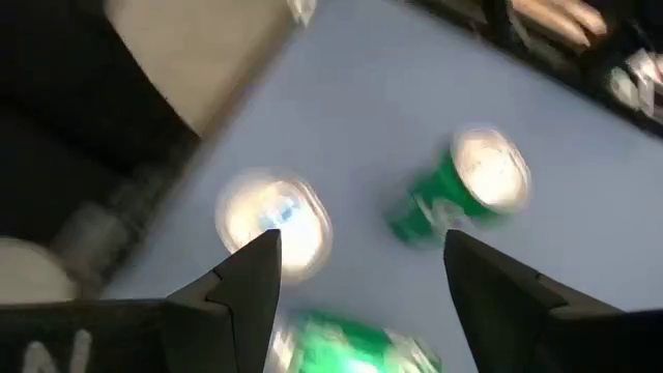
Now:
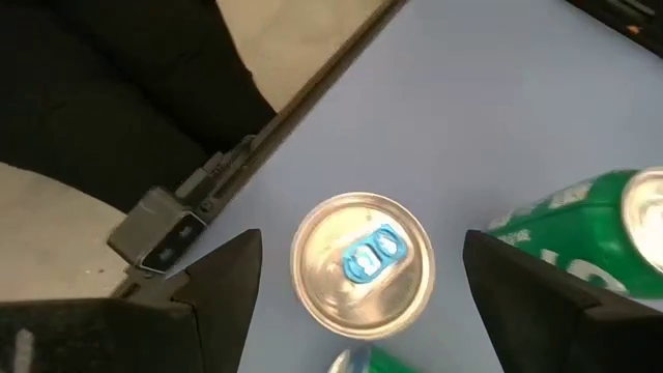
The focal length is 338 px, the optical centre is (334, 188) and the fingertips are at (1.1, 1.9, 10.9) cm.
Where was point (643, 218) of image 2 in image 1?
[472, 164]
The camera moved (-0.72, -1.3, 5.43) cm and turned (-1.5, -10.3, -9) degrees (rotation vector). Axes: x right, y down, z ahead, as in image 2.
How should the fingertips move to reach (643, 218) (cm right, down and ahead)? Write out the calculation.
Same point in image 1: (472, 164)
Lens distortion: small
With the camera's turn undone = (472, 164) rotated by (1.5, 10.3, 9) degrees = (553, 181)
Shift in x = 553 - 643 = -90 px
Pixels from centre = 553 - 334 = 219 px
Depth = (focal length × move right - pixels from centre × move ahead) / shift = (338 × (-0.72) - 219 × 5.43) / (-90) = (-243.36 - 1189.17) / (-90) = -1432.53 / (-90) = 15.9 cm
Right of the camera ≈ 14.8 cm
Down from the camera ≈ 1.4 cm
From the fingertips = (right, down, depth) - fingertips = (14.8, 1.4, 15.9) - (1.1, 1.9, 10.9) = (13.7, -0.5, 5.0) cm
Would the fingertips close on that exact spot? no
